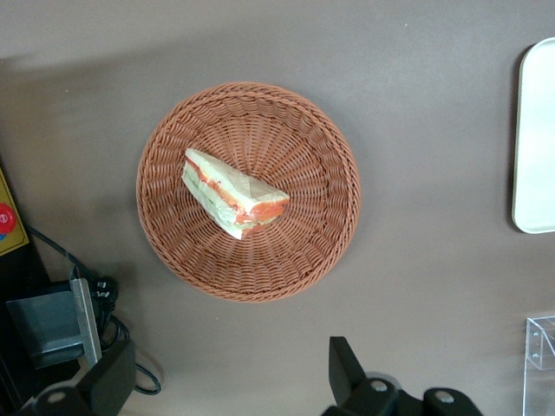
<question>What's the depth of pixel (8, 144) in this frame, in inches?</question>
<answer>About 18.8 in.</answer>
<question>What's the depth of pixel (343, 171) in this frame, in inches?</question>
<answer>About 16.9 in.</answer>
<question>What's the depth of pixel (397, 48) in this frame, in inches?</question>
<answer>About 17.4 in.</answer>
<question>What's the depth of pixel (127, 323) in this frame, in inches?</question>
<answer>About 21.6 in.</answer>
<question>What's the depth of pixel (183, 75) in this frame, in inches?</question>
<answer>About 17.8 in.</answer>
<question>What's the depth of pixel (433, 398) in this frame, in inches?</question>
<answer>About 4.1 in.</answer>
